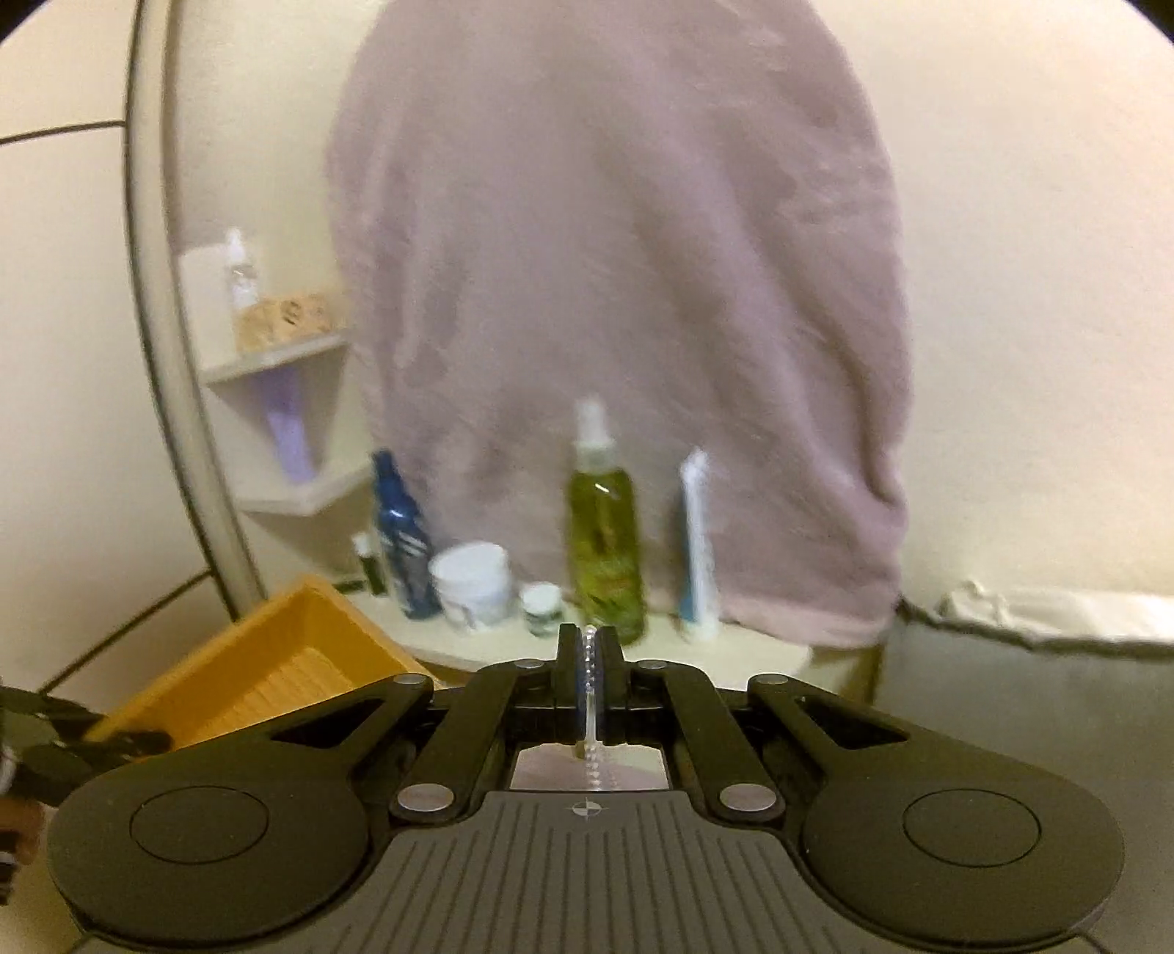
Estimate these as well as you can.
Is the white jar seen at (470, 574) too wide relative to a 1 inch gripper opening? Return JSON.
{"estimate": true}
The white jar seen at (470, 574) remains still. In the picture, must the pink towel seen at (642, 203) travel down or up to get to it? Return JSON.
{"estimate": "down"}
With the pink towel seen at (642, 203) as the reference, is the green olive bottle seen at (601, 498) down or up on screen? Return JSON.
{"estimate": "down"}
